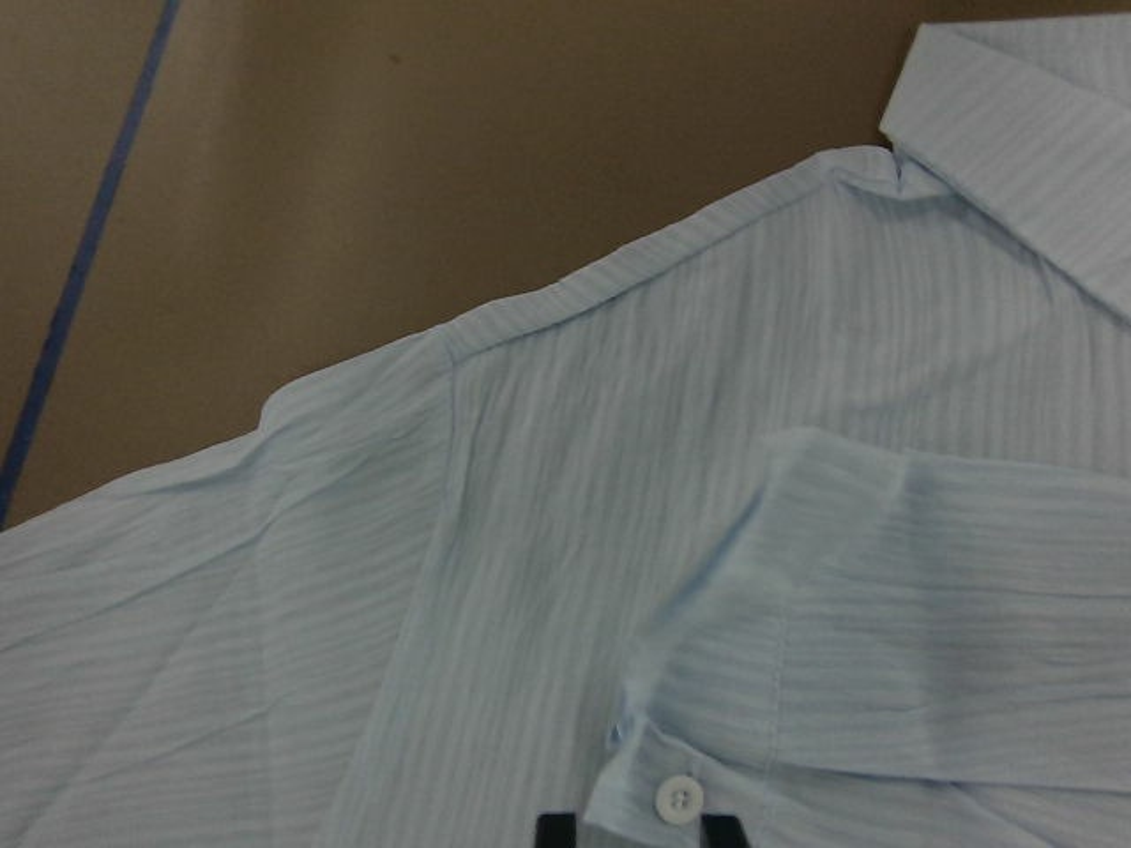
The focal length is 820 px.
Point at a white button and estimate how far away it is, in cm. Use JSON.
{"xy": [681, 794], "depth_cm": 21.5}
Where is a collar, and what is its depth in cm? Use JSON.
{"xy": [1008, 106], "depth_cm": 24.5}
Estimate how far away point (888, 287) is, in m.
0.245
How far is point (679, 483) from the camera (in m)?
0.243
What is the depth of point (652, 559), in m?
0.238
